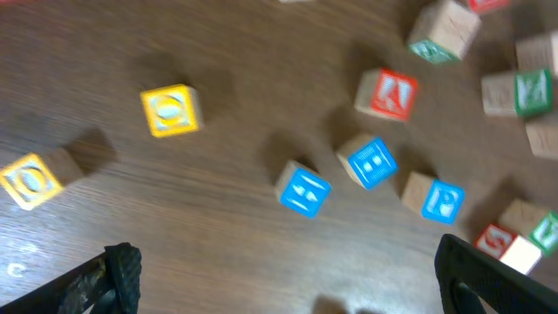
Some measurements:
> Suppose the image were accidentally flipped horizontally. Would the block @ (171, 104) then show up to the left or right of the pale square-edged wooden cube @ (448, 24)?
Right.
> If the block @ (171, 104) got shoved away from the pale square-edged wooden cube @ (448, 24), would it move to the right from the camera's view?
No.
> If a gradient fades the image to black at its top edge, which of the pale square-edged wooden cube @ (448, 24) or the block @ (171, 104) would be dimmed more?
The pale square-edged wooden cube.
